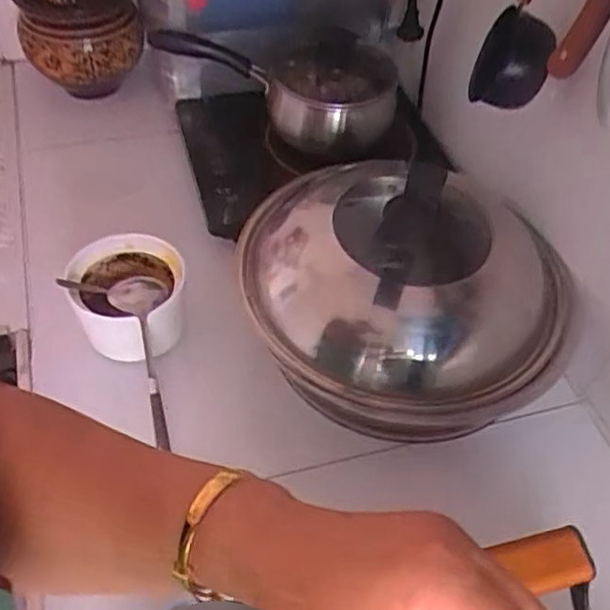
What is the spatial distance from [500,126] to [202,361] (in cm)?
44.4

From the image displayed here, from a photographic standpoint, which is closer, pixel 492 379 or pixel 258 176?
pixel 492 379

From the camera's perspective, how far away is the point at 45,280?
1.107 m

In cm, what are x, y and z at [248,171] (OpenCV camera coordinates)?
(-8.6, -20.6, 104.9)

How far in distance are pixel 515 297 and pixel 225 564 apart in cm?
48.9

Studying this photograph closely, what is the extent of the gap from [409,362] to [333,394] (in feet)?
0.267

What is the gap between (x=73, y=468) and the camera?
1.027 feet

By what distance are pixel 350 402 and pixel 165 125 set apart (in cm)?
63.4

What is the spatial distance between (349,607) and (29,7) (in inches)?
42.37

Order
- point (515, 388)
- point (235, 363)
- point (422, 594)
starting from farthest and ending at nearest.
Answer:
point (235, 363)
point (515, 388)
point (422, 594)

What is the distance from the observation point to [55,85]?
45.27 inches

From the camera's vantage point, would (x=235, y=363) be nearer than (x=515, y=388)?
No

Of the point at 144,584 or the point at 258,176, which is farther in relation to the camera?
the point at 258,176

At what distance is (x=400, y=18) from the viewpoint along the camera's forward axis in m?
0.946

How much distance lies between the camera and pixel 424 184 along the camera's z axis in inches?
26.78

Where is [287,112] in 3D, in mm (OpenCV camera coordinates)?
(-25, -274, 978)

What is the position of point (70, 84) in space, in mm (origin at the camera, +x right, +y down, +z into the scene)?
(-376, -353, 1099)

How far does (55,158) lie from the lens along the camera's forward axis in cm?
115.2

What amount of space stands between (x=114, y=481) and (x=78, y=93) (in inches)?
37.43

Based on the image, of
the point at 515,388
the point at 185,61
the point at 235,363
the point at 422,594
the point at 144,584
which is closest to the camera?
the point at 422,594

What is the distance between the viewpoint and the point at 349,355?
673mm

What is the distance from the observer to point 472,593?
8.93 inches

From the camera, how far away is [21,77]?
119.7cm
